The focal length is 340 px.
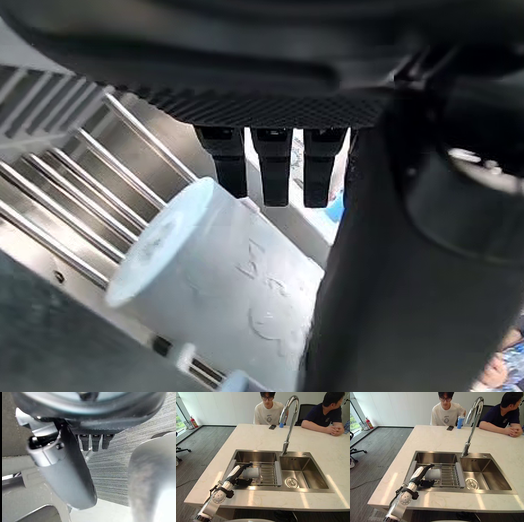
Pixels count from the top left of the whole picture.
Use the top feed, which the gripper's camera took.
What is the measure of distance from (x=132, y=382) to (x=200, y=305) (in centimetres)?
2.9

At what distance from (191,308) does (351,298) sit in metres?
0.07

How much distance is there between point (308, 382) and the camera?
0.08 m

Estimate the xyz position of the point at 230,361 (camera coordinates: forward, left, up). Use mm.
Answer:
(119, 11, -59)

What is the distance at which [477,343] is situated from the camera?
0.179 ft

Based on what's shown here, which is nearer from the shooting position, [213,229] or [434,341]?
[434,341]

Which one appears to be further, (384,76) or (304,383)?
(304,383)

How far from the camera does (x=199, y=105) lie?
0.08m

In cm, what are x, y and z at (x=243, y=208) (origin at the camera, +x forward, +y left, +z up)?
(13.3, 0.7, -0.5)

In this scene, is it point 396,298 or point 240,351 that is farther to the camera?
point 240,351

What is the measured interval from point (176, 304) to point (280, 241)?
1.88 inches

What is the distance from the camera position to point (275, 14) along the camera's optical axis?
0.05 meters

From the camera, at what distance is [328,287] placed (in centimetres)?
6.9

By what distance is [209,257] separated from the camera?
0.381ft

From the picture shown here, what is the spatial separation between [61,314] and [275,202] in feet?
0.40

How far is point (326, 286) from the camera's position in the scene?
7.2 cm

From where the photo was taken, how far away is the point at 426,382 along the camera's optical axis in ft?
0.20
